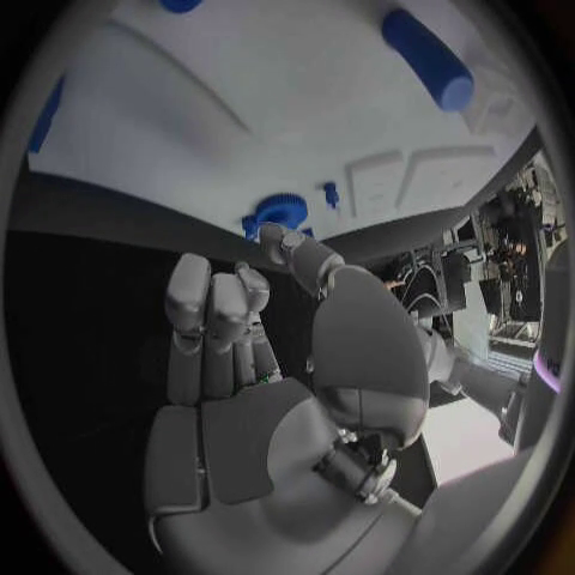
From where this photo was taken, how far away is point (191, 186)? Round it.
5 inches, roughly.
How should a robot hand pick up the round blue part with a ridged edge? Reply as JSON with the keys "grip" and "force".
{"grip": "pinch it between the thumb and fingertips on opposite sides of the rim", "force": "gentle"}
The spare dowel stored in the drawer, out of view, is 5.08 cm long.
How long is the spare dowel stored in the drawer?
The spare dowel is 5.08 cm long.
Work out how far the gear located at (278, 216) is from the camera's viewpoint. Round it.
I'd estimate 7 inches.
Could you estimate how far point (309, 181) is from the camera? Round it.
Close to 6 inches.
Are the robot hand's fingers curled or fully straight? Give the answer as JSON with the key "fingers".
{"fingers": "curled"}
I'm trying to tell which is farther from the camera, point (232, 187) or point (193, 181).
The more distant is point (232, 187).
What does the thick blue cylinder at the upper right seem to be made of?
It seems to be made of plastic.
